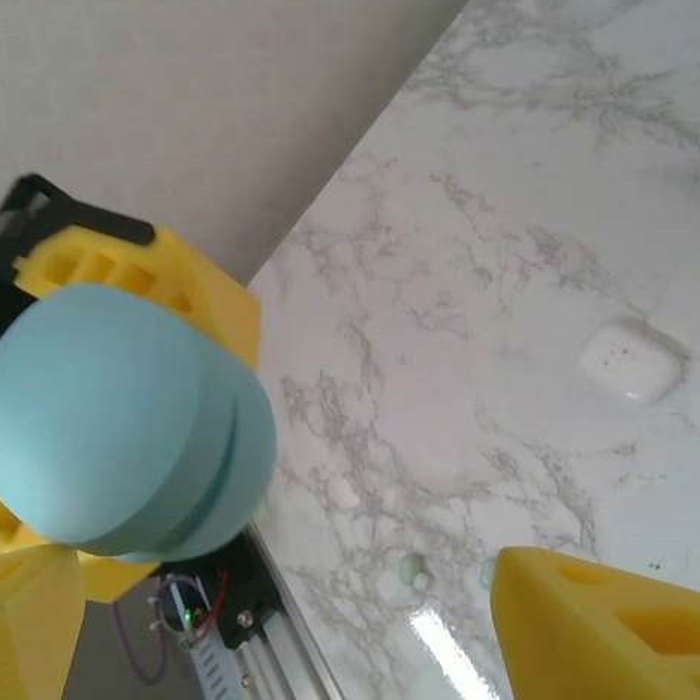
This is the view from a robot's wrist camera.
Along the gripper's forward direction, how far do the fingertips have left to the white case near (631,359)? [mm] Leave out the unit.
273
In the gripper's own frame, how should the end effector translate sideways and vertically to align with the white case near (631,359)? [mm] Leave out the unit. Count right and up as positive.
[224, -103]
